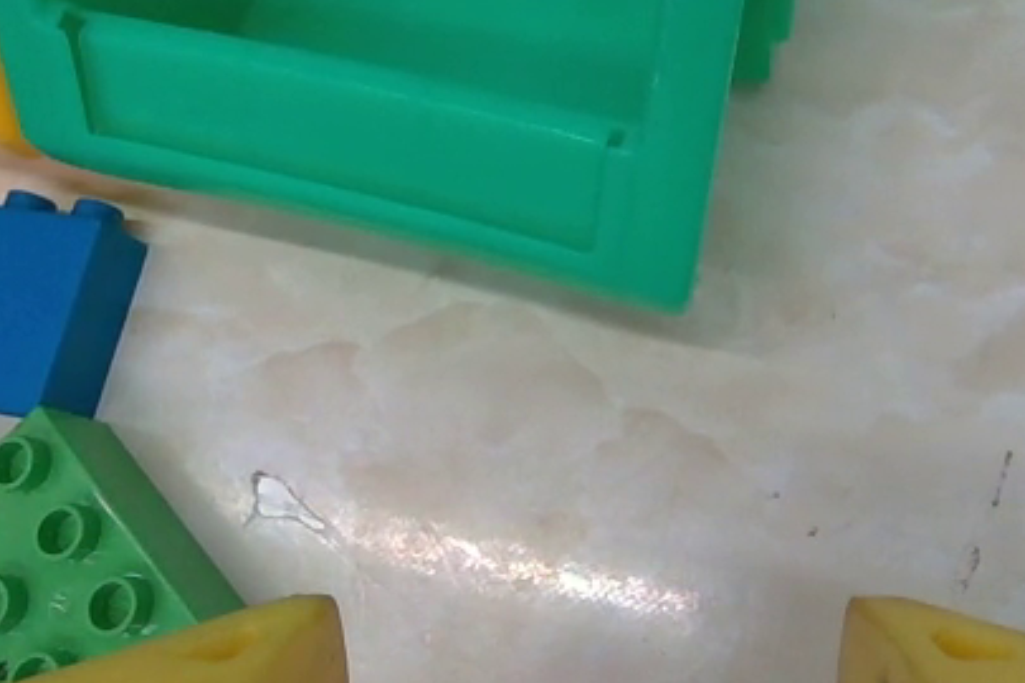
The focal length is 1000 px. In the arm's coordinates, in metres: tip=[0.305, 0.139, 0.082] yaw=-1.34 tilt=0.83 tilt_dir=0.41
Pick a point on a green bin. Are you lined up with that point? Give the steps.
Green bin: at (363, 137)
Going straight down, the gripper lands at: (677, 645)
Offset right in the picture ≈ -0.041 m
Offset up in the picture ≈ 0.073 m
Picture right, in the arm's axes = (cos(yaw), sin(yaw)) = (cos(-1.34), sin(-1.34)) = (0.229, -0.973)
Picture up, in the arm's axes = (-sin(yaw), cos(yaw)) = (0.973, 0.229)
Move = offset right × picture right + offset up × picture up = -0.041 × (0.229, -0.973) + 0.073 × (0.973, 0.229) = (0.062, 0.057) m
New position = tip + move = (0.305, 0.139) + (0.062, 0.057) = (0.367, 0.196) m
Length of the move = √(0.062² + 0.057²) = 0.084 m
Lined up (within 0.02 m)? 0.084 ≥ 0.02, so no
